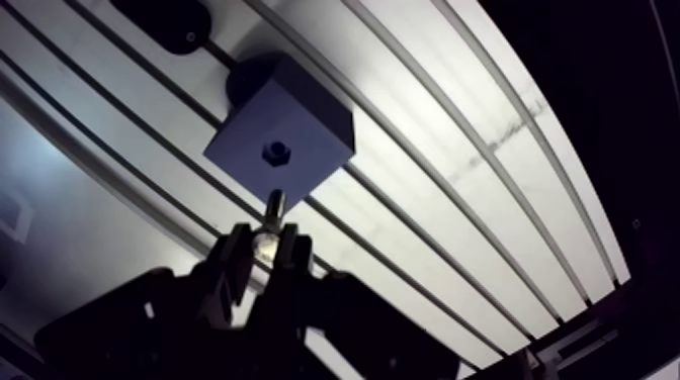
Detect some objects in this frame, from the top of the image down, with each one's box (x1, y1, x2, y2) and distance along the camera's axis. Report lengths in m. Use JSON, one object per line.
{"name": "black plastic part", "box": [226, 53, 286, 109], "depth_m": 0.283}
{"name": "gray block with hole", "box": [204, 55, 355, 211], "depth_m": 0.246}

